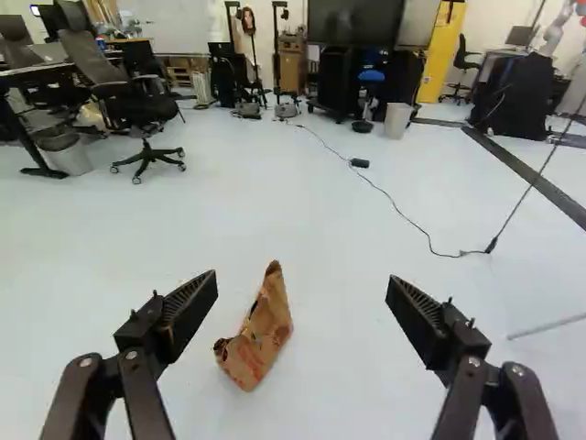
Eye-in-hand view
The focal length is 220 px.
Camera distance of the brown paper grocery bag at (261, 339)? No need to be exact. 0.82 metres
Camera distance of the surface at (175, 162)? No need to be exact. 2.15 metres
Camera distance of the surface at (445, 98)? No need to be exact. 4.98 metres
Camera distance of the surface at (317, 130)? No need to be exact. 3.25 metres
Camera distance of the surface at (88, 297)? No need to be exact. 1.11 metres
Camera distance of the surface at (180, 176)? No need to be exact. 2.12 metres
